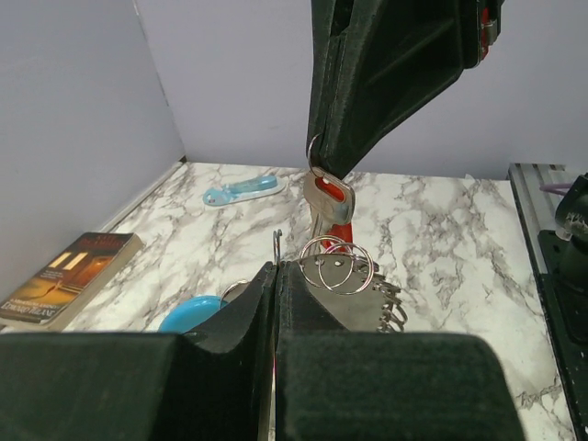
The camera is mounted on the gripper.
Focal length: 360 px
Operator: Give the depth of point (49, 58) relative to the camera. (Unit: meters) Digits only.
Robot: 0.576
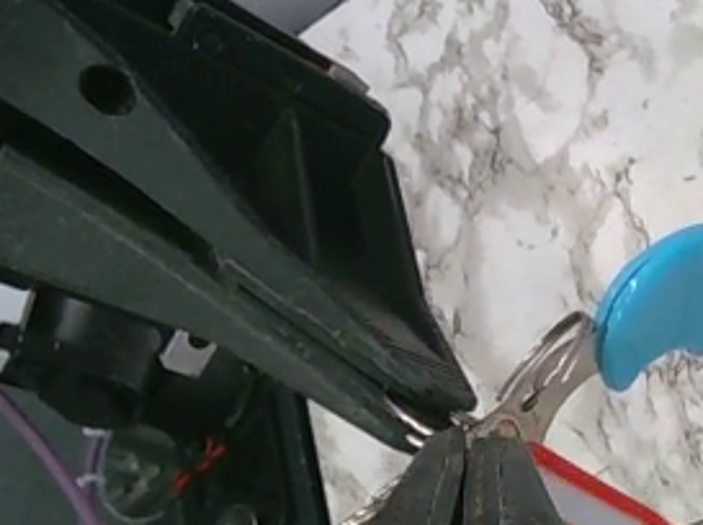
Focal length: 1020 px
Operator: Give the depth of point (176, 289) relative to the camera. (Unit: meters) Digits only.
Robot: 0.179
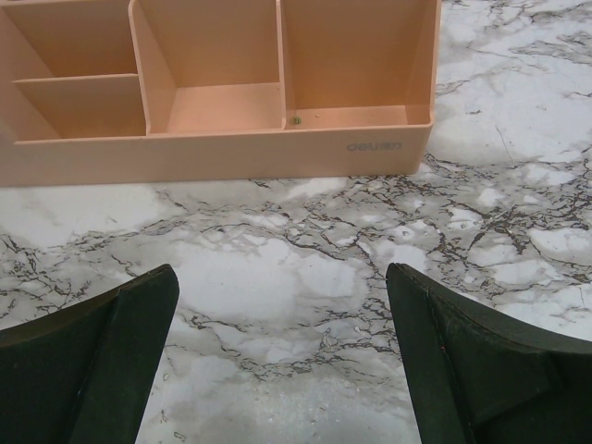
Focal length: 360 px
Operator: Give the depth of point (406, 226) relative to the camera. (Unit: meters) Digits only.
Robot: 0.213
